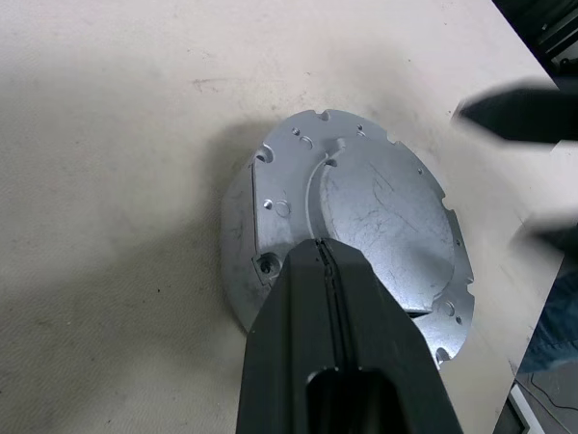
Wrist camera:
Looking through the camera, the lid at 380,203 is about 4.8 in away.
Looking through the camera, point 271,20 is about 7.9 in away.
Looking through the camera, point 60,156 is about 4.4 in away.
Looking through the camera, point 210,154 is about 5.6 in away.
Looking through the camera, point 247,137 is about 6.1 in away.
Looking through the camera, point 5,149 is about 4.1 in away.
